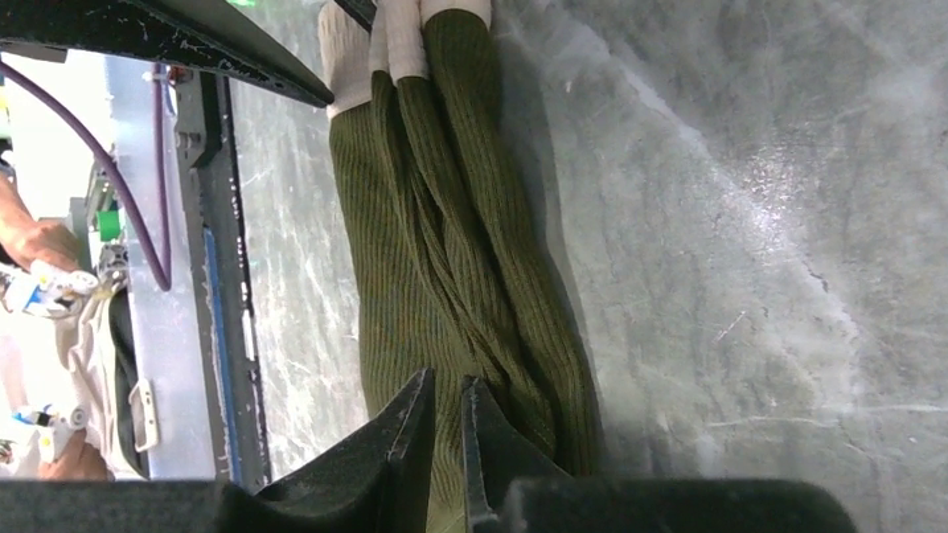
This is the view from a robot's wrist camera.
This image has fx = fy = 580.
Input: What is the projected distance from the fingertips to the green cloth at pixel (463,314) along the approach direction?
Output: 1.2 cm
